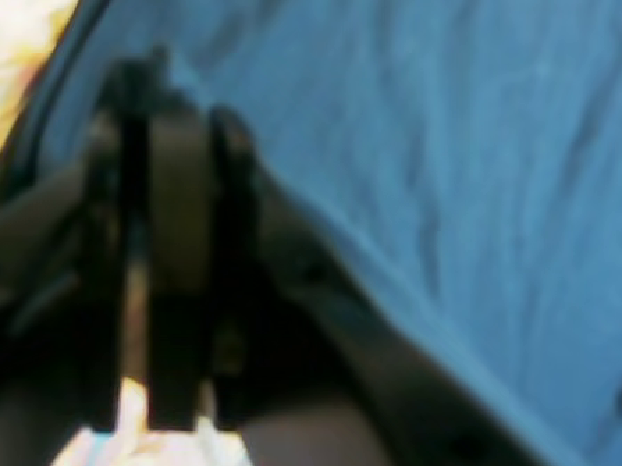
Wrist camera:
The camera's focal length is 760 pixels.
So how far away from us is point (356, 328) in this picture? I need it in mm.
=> Measured from the camera, point (356, 328) is 79 millimetres away.
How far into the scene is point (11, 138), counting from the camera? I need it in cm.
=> The camera sees point (11, 138) at a depth of 17.1 centimetres.
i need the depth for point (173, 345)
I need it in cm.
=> Along the camera's viewing axis, point (173, 345) is 9.8 centimetres out.
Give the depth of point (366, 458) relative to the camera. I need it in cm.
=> The distance between the lens and point (366, 458) is 7.1 centimetres.
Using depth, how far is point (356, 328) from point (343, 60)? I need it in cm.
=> As the crow flies, point (356, 328) to point (343, 60) is 20.4 centimetres.
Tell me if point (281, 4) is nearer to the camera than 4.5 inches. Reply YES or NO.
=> NO
